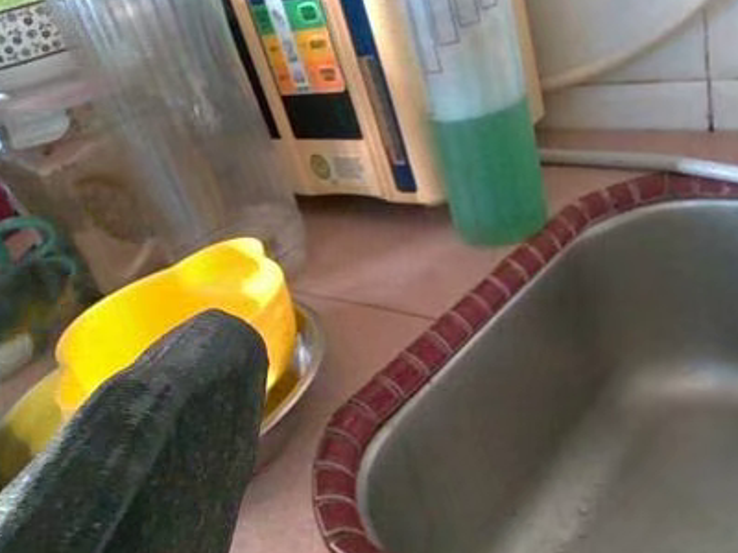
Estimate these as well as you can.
**Question:** How much farther away does the surface at [441, 200] sit than the surface at [273, 288]? [centimetres] No need to be exact. Tell me briefly.
**Answer:** by 12 centimetres

**Question:** Say which is nearer to the lens: the surface at [216, 408] or the surface at [312, 550]. Tell me briefly.
**Answer:** The surface at [216, 408] is nearer the lens.

**Question:** I'm wondering how far the surface at [273, 288] is from the surface at [543, 341]. [centimetres] No need to be exact. Tell me briefly.
**Answer:** Somewhere around 17 centimetres.

